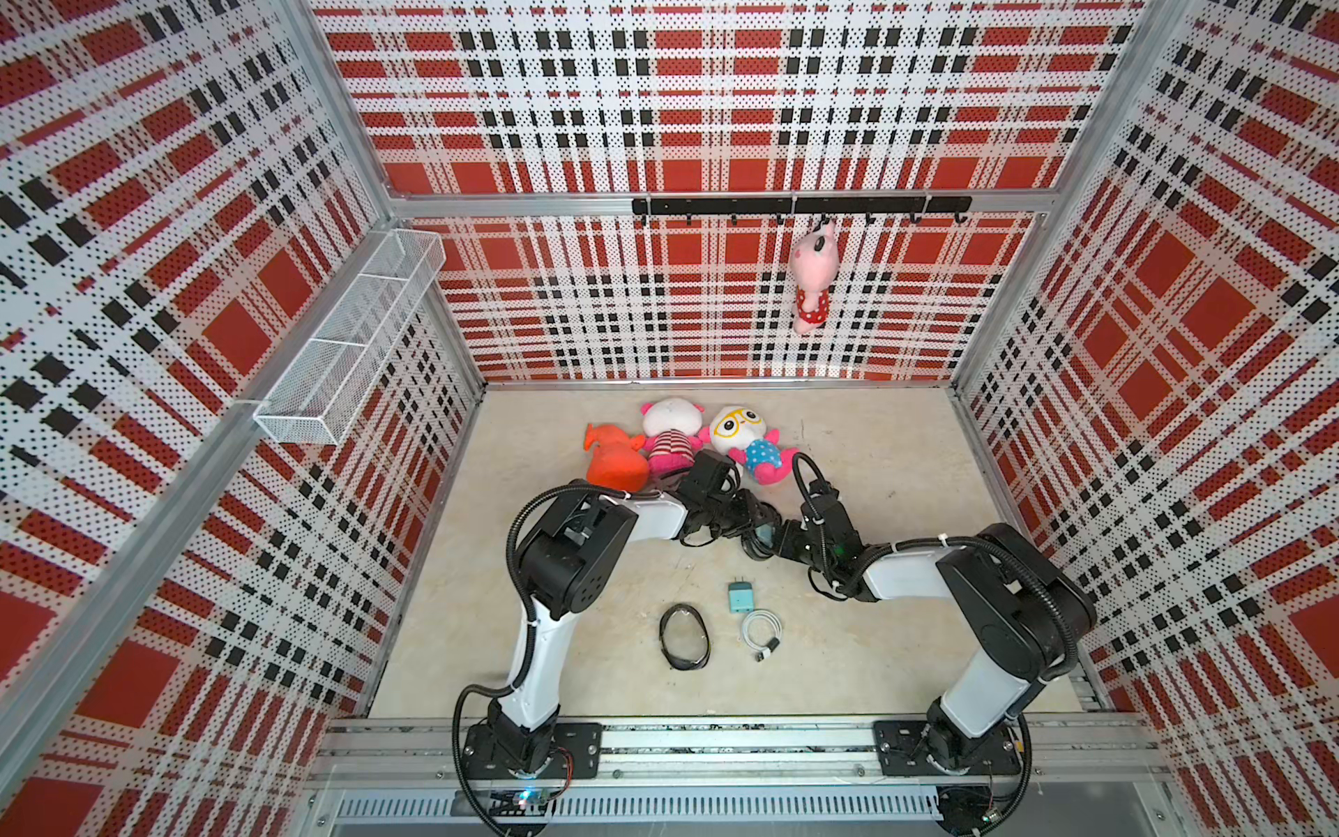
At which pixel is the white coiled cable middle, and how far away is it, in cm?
(763, 652), 82.8 cm
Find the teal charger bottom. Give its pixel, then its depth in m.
(741, 596), 0.882 m
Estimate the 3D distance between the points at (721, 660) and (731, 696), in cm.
5.5
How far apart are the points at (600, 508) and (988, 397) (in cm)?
98.2
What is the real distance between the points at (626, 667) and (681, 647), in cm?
9.3
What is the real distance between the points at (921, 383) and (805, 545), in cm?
64.7
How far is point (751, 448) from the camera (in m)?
1.04
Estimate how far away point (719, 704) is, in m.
0.80
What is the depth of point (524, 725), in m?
0.63
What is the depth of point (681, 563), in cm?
94.0
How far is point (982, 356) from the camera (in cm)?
117.3
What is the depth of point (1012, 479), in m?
1.09
